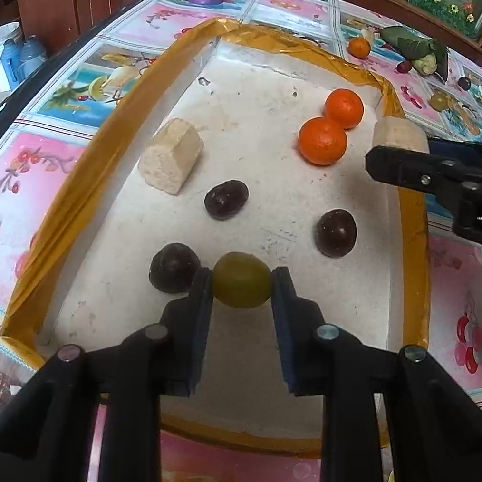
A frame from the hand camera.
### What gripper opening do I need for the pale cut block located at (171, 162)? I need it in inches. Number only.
1.2

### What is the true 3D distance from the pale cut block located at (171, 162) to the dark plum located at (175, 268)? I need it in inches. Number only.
2.4

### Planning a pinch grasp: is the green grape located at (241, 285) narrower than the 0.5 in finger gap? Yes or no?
No

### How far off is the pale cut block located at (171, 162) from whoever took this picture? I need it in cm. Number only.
15.7

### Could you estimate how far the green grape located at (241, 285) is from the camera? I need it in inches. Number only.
4.3

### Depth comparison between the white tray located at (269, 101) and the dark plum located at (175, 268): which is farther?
white tray

